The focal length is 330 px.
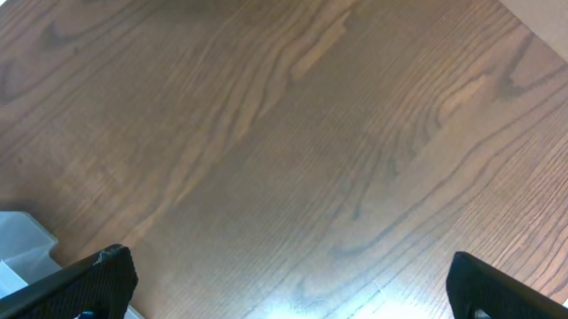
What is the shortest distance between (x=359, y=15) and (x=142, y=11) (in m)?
0.290

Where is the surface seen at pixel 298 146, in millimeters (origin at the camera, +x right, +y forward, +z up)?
(19, 426, 16)

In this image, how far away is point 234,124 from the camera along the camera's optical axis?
1.398 feet

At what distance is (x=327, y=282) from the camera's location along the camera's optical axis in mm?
418

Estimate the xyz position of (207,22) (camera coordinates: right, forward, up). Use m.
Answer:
(-0.101, 0.433, 0.182)

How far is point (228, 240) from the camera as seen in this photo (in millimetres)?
418

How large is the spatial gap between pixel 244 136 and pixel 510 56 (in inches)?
14.81

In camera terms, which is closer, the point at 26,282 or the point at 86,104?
the point at 26,282

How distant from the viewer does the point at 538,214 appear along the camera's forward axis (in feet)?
1.399

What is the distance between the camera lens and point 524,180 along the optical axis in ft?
1.406

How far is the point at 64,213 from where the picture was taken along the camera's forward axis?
0.417 m

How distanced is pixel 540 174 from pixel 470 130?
109mm

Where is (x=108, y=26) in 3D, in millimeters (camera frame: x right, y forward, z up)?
(-232, 431, 176)

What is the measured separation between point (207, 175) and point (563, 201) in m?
0.469

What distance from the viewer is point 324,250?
1.376 ft

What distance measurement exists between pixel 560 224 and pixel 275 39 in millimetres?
448

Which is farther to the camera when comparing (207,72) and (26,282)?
(207,72)

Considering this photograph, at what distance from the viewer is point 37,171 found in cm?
42.0

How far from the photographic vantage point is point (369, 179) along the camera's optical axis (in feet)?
1.394

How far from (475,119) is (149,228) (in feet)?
1.475

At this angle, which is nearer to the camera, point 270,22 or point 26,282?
point 26,282
